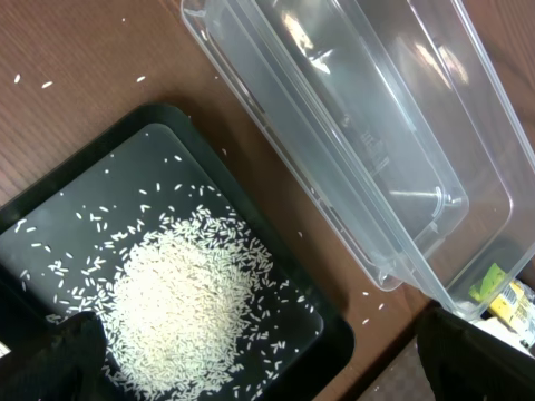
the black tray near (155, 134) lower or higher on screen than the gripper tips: Higher.
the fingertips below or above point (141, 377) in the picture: Above.
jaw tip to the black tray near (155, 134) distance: 22 cm.
